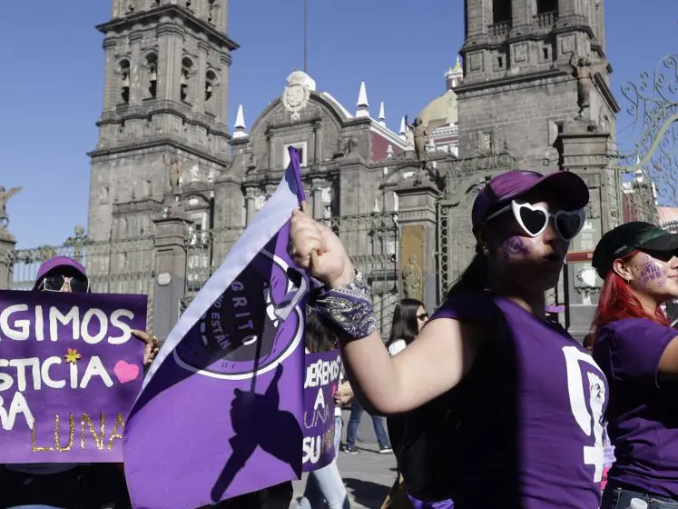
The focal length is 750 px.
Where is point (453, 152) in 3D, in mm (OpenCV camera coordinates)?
(5288, -4723, 34485)

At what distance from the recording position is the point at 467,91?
1136 inches

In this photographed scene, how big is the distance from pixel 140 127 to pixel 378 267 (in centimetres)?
1990

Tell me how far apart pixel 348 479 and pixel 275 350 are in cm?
556

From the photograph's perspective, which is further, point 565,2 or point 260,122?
point 260,122

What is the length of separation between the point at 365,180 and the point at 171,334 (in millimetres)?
34021

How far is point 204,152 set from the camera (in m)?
43.2

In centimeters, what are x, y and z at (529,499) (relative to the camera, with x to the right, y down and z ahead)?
(45, 58, 178)

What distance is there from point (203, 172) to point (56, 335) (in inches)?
1594

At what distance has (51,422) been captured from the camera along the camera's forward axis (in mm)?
3892

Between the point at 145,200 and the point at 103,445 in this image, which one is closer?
the point at 103,445

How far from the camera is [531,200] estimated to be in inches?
77.1

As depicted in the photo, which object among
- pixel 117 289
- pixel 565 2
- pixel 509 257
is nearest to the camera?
pixel 509 257

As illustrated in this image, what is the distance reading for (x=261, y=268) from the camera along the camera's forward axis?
9.88 feet

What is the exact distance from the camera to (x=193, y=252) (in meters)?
20.3

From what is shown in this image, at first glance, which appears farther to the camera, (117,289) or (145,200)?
(145,200)

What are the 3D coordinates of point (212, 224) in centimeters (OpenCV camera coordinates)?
(-679, -164, 4007)

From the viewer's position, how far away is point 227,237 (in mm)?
24067

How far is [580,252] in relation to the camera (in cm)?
1013

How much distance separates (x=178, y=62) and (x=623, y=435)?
4160 cm

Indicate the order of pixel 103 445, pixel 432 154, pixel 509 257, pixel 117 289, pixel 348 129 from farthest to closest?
pixel 348 129 → pixel 432 154 → pixel 117 289 → pixel 103 445 → pixel 509 257

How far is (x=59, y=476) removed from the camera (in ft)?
12.8

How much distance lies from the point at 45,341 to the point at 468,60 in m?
26.9
